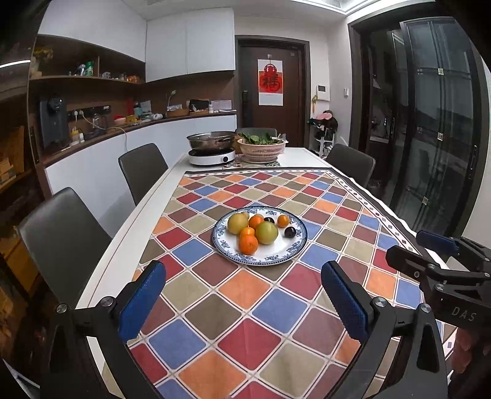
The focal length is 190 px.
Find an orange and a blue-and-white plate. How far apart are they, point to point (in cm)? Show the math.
Orange: pixel (248, 243), depth ≈ 36.6 cm
Blue-and-white plate: pixel (284, 248), depth ≈ 39.1 cm
Offset in the image plane ≈ 7.9 cm
Depth offset = 39.1 - 36.6 = 2.5 cm
Straight-line distance = sqrt(offset in the image plane^2 + depth offset^2) = sqrt(7.9^2 + 2.5^2) = 8.3 cm
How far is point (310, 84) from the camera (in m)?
1.944
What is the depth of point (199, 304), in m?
0.281
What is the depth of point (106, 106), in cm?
126.3
